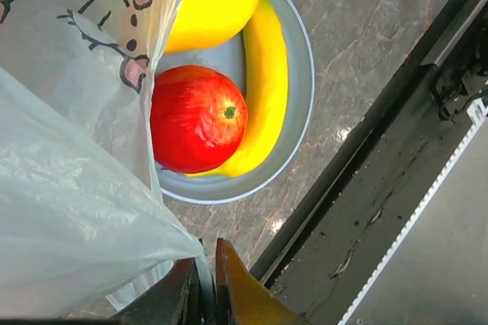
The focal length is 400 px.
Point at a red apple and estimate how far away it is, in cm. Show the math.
Position in the image: (199, 106)
Opposite edges: (194, 172), (203, 67)
Apparent size = √((203 - 194)² + (172 - 67)²) = 105 px
Actual size ≈ 7.4 cm
Distance from the camera = focal length × actual size / apparent size = 400 × 7.4 / 105 = 28.2 cm
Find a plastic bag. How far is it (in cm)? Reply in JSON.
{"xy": [50, 238], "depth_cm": 12.7}
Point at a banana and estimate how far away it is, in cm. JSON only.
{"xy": [265, 49], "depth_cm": 33.4}
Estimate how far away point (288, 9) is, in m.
0.344
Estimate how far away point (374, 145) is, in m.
0.460
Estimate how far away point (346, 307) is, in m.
0.480
